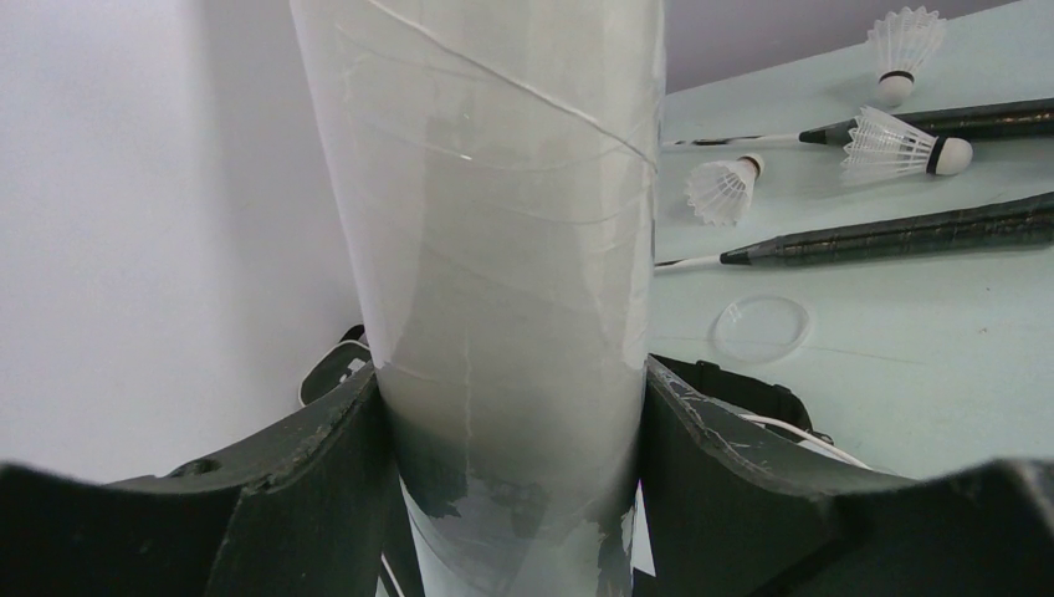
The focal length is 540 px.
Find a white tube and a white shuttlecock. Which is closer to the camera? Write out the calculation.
White tube: pixel (489, 98), depth: about 7.3 cm
White shuttlecock: pixel (905, 37), depth: about 47.6 cm
Compare the depths: 7.3 < 47.6
Answer: white tube
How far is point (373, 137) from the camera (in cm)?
7.9
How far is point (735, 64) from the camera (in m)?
0.76
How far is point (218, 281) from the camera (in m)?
0.62
